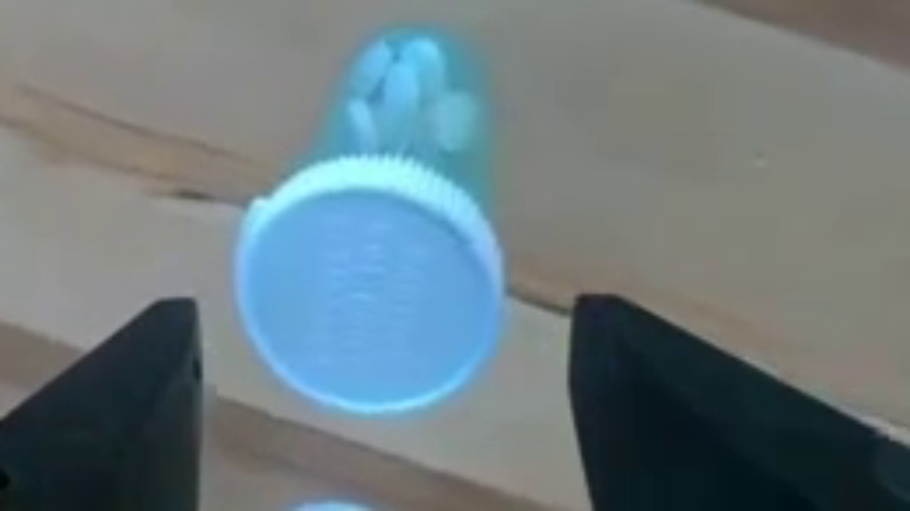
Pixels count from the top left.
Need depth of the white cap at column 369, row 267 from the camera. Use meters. Maybe 0.106 m.
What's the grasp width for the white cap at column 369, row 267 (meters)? Somewhere near 0.025 m.
